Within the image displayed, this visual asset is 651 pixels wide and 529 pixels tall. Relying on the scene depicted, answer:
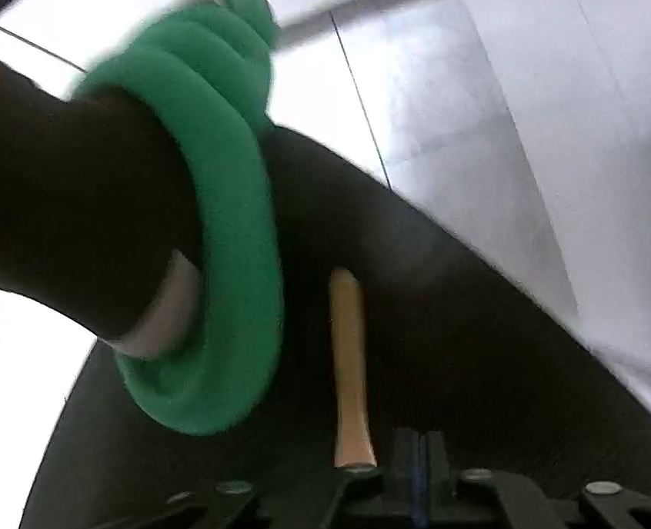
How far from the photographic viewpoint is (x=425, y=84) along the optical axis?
96.5 cm

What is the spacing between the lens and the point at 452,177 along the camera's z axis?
3.126 feet

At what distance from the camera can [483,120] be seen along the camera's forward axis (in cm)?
92.9

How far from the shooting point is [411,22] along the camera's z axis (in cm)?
97.2

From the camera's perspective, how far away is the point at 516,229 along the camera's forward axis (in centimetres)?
91.8

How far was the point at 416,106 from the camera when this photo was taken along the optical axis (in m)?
0.971
